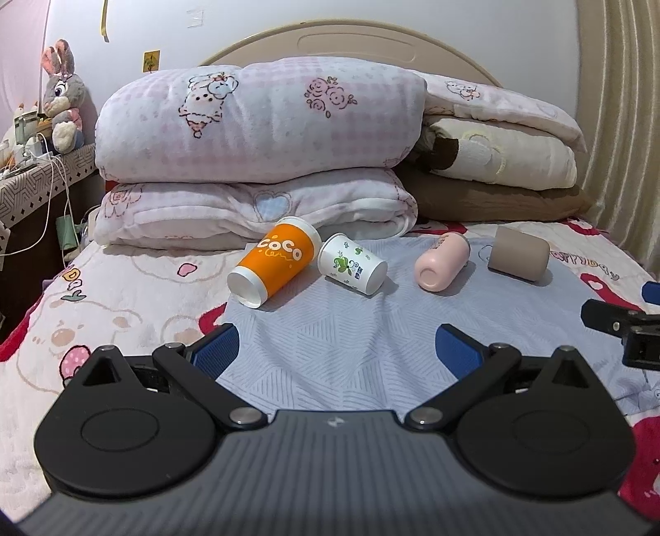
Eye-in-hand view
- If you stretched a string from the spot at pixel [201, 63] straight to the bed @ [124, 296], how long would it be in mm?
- 836 mm
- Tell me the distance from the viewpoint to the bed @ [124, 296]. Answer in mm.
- 402 mm
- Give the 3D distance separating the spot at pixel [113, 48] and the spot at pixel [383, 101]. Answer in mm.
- 1179 mm
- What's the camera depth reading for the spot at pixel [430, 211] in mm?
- 677 mm
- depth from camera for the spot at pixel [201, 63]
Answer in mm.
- 824 mm
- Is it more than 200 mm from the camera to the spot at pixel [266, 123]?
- Yes
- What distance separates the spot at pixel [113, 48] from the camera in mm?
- 786 mm
